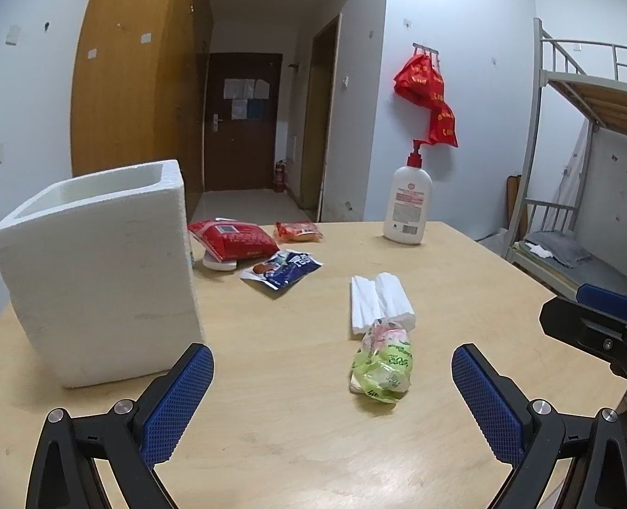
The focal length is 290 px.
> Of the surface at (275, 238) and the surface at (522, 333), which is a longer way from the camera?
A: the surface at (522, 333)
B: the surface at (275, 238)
B: the surface at (275, 238)
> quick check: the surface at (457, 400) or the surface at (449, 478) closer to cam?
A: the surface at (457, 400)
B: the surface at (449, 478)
B: the surface at (449, 478)
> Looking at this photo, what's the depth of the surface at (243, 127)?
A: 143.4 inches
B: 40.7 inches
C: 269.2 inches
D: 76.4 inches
A: 143.4 inches
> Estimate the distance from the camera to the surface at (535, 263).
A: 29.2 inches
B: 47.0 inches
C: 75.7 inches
B: 47.0 inches
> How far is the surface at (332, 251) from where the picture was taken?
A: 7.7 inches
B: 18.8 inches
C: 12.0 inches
B: 18.8 inches
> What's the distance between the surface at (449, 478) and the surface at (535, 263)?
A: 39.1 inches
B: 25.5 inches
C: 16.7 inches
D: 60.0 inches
D: 60.0 inches
